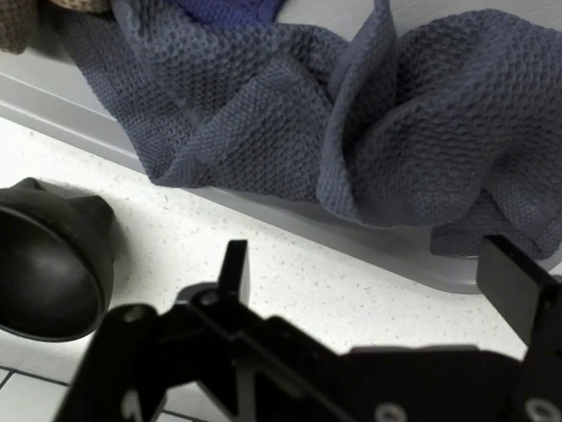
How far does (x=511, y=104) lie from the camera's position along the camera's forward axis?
17.6 centimetres

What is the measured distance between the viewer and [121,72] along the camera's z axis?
0.244 m

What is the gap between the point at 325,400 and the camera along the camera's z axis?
0.073m

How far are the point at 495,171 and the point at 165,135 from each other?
0.630 feet

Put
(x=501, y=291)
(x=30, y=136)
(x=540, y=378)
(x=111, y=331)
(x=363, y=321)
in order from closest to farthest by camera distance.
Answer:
(x=540, y=378) → (x=111, y=331) → (x=501, y=291) → (x=30, y=136) → (x=363, y=321)

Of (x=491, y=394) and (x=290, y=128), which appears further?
(x=290, y=128)

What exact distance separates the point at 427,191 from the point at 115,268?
258mm

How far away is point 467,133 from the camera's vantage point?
7.25 inches

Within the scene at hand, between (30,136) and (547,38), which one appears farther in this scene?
(30,136)

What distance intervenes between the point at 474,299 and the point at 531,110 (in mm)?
169

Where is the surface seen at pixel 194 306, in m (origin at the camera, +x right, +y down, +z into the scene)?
(-0.022, 0.024, 0.110)

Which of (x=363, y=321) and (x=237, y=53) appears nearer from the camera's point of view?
(x=237, y=53)

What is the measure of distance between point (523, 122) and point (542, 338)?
12.5cm

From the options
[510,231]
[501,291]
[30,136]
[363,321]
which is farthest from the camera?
[363,321]

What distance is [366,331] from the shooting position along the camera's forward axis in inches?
13.52

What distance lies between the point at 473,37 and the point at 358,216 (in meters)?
0.097

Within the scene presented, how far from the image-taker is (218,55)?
8.03 inches

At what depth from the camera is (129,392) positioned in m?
0.083

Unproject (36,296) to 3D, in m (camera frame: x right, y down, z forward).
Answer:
(-0.187, 0.066, 0.329)

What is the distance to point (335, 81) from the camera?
0.655 feet

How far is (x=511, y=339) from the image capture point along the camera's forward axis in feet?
1.060

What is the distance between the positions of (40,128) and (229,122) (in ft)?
0.441

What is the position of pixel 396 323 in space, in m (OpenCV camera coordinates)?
(0.090, 0.088, 0.334)
